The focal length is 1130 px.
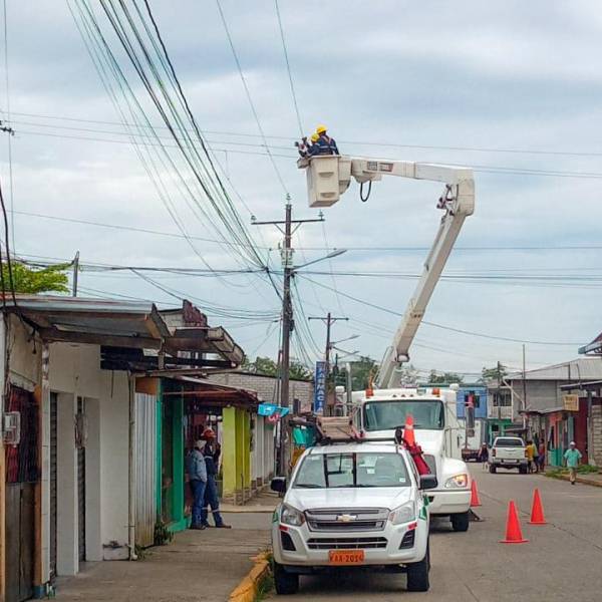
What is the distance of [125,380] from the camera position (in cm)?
1655

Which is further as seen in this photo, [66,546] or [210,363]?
[210,363]

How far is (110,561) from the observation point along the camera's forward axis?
1579 centimetres

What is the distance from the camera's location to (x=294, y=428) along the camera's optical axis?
4050 cm

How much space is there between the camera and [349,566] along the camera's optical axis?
43.6ft

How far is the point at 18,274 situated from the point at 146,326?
26.1 metres

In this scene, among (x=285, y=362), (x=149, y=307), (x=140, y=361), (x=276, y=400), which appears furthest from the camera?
(x=276, y=400)

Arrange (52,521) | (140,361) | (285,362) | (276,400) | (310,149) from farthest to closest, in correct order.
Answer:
(276,400) → (285,362) → (310,149) → (140,361) → (52,521)

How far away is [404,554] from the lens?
13.1 m

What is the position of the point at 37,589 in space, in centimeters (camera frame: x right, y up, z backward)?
(-276, -303, -1185)

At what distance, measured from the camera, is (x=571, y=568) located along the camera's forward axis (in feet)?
50.9

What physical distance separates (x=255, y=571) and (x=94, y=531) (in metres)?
2.51

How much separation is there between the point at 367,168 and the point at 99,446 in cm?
889

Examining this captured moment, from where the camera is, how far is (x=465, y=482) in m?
21.7

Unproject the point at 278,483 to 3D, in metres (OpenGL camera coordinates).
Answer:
(-0.30, -2.41, -14.98)

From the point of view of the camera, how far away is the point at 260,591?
13.8m

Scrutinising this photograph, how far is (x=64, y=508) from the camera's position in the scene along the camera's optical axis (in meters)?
14.1

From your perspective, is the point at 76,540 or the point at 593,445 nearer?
the point at 76,540

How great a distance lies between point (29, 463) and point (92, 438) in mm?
3898

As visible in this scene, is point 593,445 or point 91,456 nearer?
point 91,456

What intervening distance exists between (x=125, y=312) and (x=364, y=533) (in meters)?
4.33

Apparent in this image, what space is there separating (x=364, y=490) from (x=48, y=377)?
419 cm

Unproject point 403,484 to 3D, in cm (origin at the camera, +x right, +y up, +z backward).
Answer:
(131, -232, -1434)
